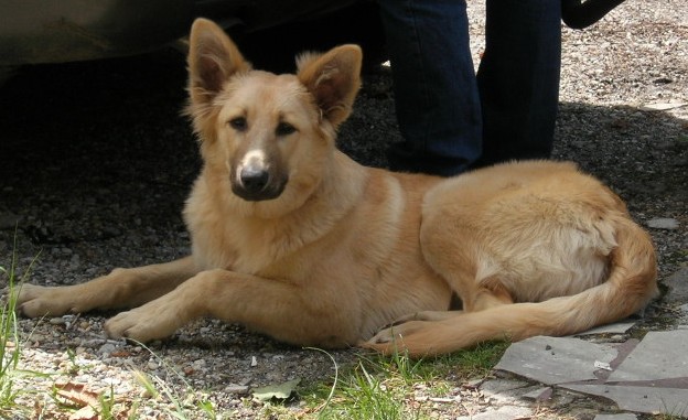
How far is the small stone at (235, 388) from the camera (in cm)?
329.9
